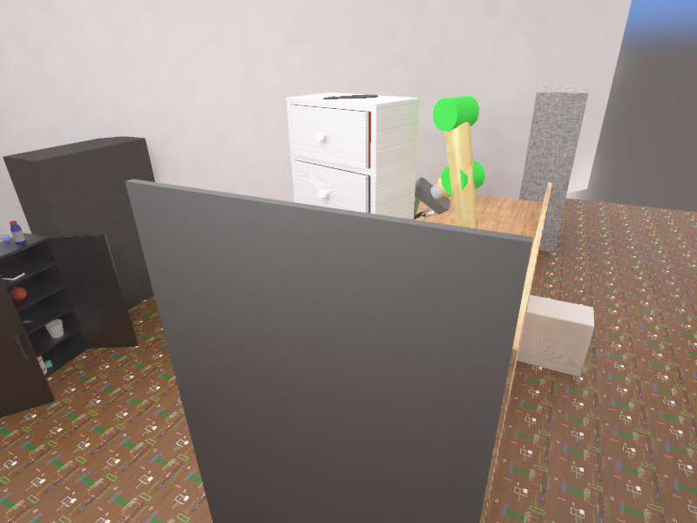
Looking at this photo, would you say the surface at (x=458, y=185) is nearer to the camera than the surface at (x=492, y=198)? yep
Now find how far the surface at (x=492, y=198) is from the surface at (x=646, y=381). 1.30m
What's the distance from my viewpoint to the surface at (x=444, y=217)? 2.18m
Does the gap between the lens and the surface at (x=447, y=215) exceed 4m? nope
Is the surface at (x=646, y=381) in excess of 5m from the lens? nope
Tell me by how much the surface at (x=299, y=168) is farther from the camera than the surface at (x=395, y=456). 0.42m
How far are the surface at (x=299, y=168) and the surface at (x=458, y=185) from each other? 0.47m
